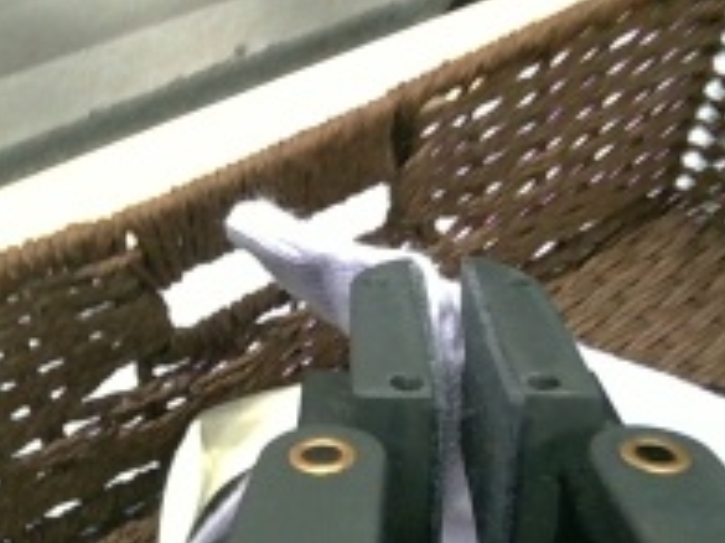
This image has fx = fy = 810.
Please compare point <585, 396> and point <488, 169> and say which is nearer to the camera. -> point <585, 396>
Out of point <321, 42> and point <113, 370>, which one is the farther away? -> point <321, 42>
For this image, determine the depth of point <172, 72>. -> 1.52 meters
How much distance lies between point <113, 370> and point <488, 169>, point to point? -> 0.13 meters
